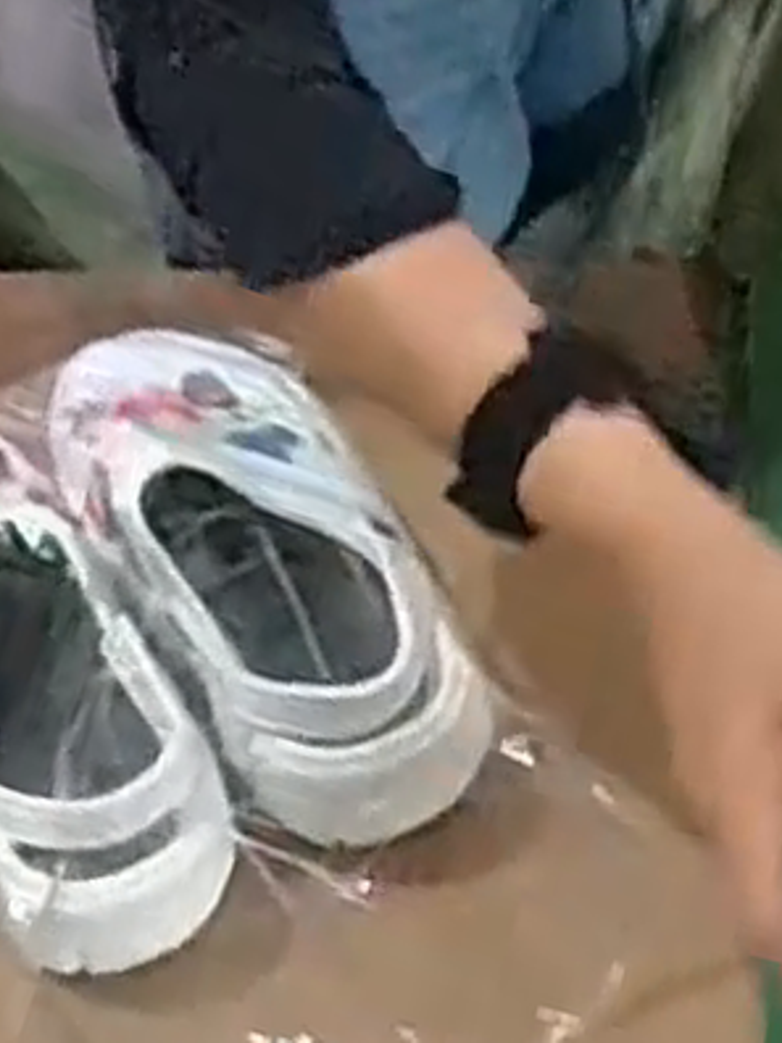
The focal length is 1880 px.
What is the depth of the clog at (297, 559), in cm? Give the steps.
Endpoints: (118, 333), (416, 830)
Physical size ≈ 22.3 cm
Apparent size = √((416 − 118)² + (830 − 333)²) = 579 px
Distance = focal length × physical size / apparent size = 1880 × 22.3 / 579 = 72.4 cm
